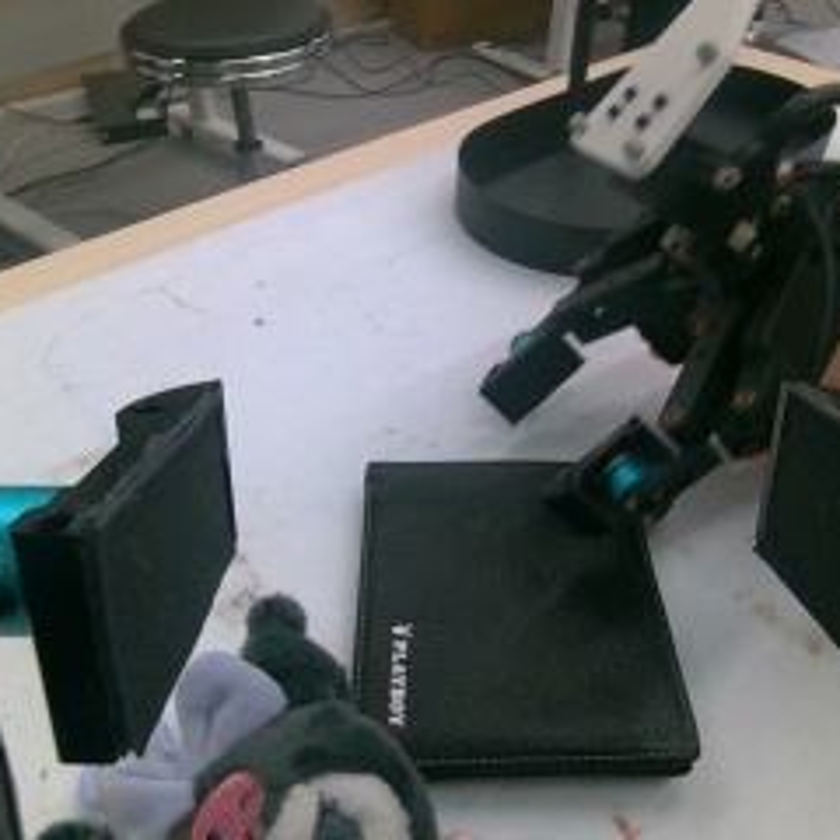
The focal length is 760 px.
* **camera-to-plush toy at 274,768 distance (inches):** 6.2
* **the black wallet at 516,656 grip opening (inches):** 3.7
* **the plush toy at 274,768 / the black wallet at 516,656 distance (inches):** 3.5
